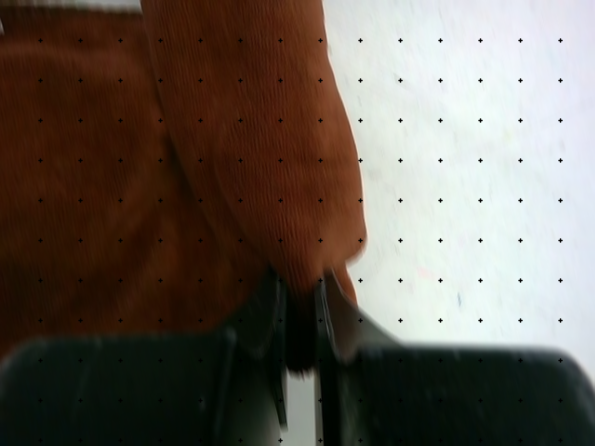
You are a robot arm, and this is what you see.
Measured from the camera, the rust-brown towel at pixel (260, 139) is 5.2 inches away.
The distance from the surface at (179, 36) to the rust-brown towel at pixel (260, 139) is 2.1 inches.
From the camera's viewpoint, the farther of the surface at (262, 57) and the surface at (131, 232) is the surface at (131, 232).
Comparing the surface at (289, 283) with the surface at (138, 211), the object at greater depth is the surface at (138, 211).
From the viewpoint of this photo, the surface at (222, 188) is 5.3 inches away.
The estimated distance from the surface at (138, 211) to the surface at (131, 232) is 0.4 inches.
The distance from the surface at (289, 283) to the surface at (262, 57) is 3.3 inches.
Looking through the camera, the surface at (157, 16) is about 5.5 inches away.
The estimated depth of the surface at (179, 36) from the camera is 5.5 inches.
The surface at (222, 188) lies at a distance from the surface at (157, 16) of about 2.9 inches.
